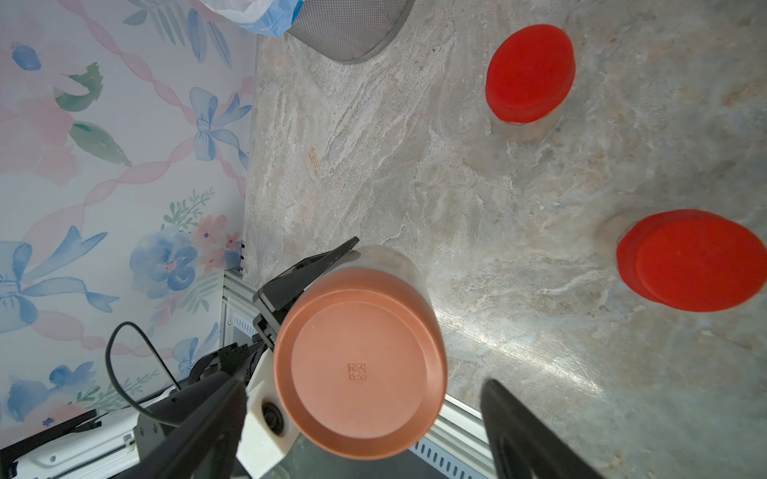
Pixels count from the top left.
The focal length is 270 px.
If the photo is revealed on screen with a downward wipe, which of the jar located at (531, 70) or the brown lid shows up first?
a) the brown lid
b) the jar
b
If this photo were turned upside down, which would then appear higher in it: the jar or the brown lid?
a) the brown lid
b) the jar
a
Would it be a mistake to describe the brown lid as being to the left of the jar in this photo?
a) yes
b) no
b
Flicking between left and right images of a stereo camera here, which would appear to jump less: the brown lid or the jar?
a) the jar
b) the brown lid
a
Slicing the image top to bottom at a point between the brown lid and the jar, would the brown lid be in the left or right half?
a) left
b) right
a
In a depth map where nearer surfaces are rendered brighter, which of the jar or the brown lid would appear brighter?
a) the jar
b) the brown lid
b
